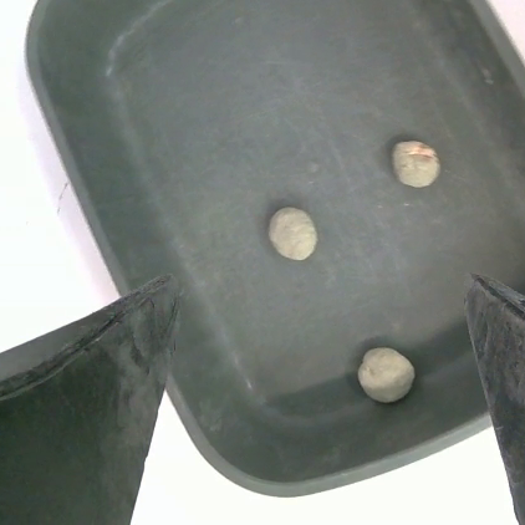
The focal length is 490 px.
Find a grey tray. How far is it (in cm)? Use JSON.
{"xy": [229, 76], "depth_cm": 34.1}
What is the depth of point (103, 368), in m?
0.100
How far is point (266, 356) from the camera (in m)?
0.329
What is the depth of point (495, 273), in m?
0.307
